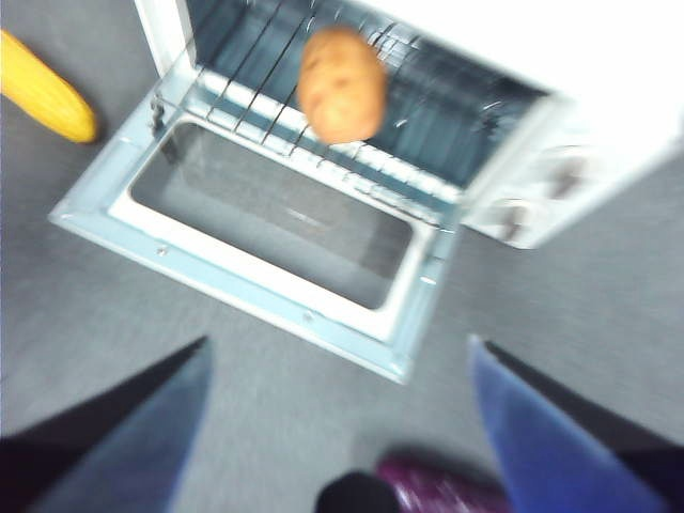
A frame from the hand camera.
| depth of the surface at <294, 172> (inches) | 17.8 |
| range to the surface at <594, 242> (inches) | 18.7 |
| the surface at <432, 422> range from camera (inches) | 15.7 |
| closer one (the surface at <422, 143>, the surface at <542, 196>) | surface at <542, 196> |
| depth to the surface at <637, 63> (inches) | 10.2 |
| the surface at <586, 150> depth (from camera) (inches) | 11.7 |
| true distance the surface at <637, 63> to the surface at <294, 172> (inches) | 11.2 |
